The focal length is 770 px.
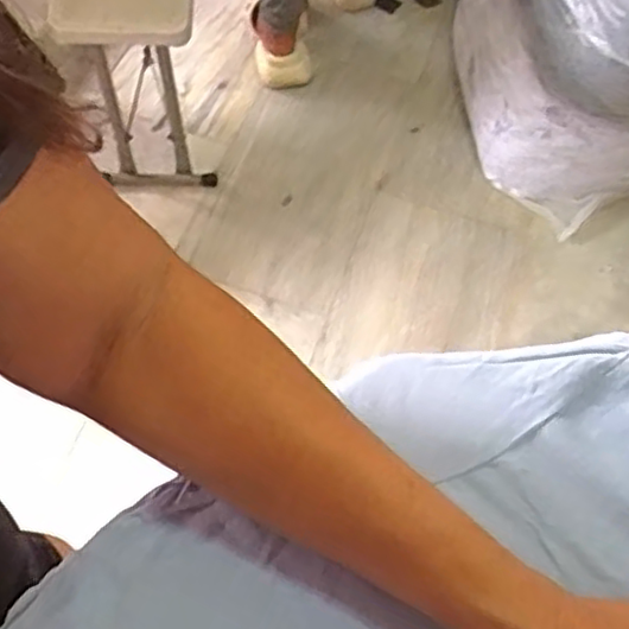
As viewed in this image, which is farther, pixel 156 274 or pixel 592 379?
pixel 592 379

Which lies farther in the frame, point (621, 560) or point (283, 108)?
point (283, 108)

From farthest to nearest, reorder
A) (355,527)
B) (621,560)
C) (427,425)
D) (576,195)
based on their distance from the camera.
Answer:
(576,195)
(427,425)
(621,560)
(355,527)

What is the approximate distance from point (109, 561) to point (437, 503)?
0.145 meters

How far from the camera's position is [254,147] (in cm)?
149.8

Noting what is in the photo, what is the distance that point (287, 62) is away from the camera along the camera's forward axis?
1.582m

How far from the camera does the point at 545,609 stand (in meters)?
0.288

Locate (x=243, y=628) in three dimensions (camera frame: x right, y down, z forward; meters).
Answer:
(-0.029, 0.132, 0.333)

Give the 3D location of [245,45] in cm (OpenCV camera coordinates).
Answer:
(-14.3, -56.2, 159.1)

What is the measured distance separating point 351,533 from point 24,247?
0.163 meters

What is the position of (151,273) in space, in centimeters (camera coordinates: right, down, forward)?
(-6.5, -1.7, 31.2)

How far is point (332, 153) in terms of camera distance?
58.96 inches

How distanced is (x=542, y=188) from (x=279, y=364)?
1229mm

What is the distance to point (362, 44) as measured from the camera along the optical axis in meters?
1.654

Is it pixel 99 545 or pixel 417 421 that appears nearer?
pixel 99 545

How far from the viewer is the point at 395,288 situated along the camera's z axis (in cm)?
138.8

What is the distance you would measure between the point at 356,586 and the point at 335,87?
1387 mm

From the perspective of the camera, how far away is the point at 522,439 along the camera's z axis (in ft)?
1.210

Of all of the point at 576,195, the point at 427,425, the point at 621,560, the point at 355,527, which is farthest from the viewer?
the point at 576,195

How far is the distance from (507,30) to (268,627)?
128.0 centimetres

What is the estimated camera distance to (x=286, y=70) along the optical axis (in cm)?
157.4

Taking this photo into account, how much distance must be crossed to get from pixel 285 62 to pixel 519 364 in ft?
4.333

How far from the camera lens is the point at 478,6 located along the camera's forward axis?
143.3 cm
